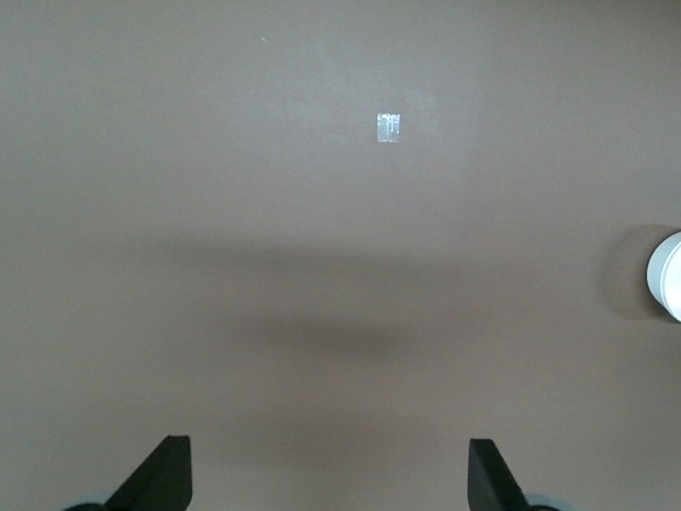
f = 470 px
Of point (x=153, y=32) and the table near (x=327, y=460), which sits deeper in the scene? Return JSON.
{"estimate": "table near (x=327, y=460)"}

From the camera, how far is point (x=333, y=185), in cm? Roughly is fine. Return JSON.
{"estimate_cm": 54}

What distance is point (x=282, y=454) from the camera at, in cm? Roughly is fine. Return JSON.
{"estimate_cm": 61}

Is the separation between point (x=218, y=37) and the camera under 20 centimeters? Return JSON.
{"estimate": false}

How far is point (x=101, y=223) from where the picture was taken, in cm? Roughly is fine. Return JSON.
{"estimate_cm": 55}

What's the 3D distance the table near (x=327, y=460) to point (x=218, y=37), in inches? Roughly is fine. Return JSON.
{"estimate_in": 21}

